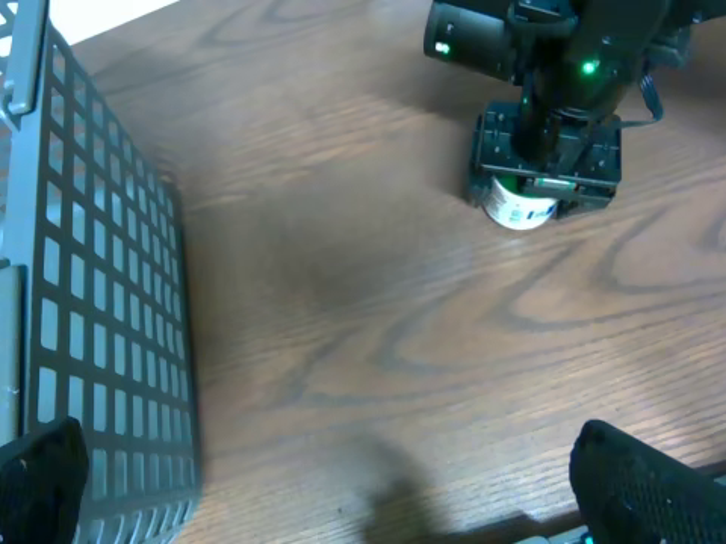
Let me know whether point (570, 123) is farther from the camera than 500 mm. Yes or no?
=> no
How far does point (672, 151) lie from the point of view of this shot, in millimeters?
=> 489 mm
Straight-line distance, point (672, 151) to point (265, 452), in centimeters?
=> 47.5 cm
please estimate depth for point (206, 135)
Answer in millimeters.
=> 565 mm
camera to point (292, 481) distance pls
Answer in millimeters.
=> 418 mm
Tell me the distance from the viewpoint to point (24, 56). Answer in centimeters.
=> 24.3 cm
